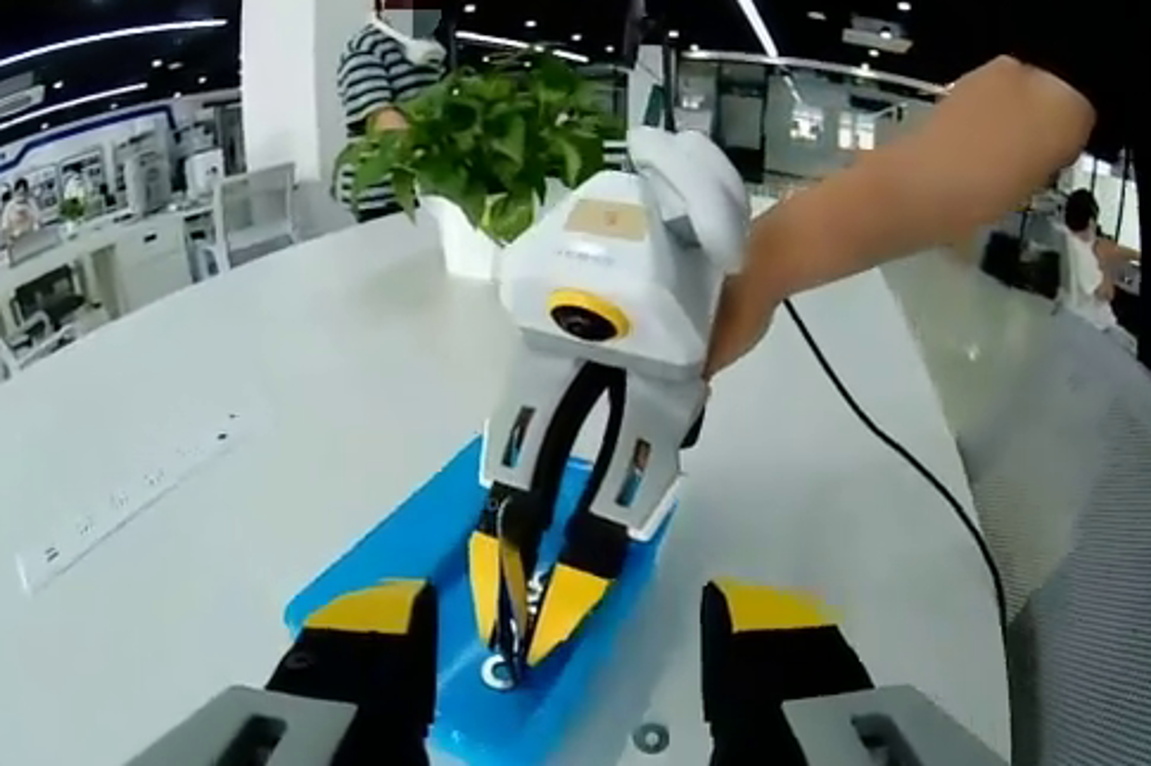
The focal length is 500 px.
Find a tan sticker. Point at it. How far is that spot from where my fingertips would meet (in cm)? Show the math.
Where the fingertips would meet: pixel (578, 593), depth ≈ 11.6 cm
Tan sticker: pixel (599, 216), depth ≈ 15.0 cm
Forward = object depth - fingertip depth = 15.0 - 11.6 = 3.4 cm
Right of the fingertips ≈ 0.7 cm
Down from the fingertips ≈ -10.2 cm
Straight-line distance = √(forward² + right² + down²) = √(3.4² + 0.7² + (-10.2)²) = 10.8 cm
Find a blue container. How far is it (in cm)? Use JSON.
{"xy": [499, 731], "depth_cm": 17.3}
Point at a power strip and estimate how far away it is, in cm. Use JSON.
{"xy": [193, 451], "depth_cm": 34.0}
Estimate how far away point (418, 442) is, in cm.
37.3
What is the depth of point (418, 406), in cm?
42.0
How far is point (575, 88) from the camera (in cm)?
61.9
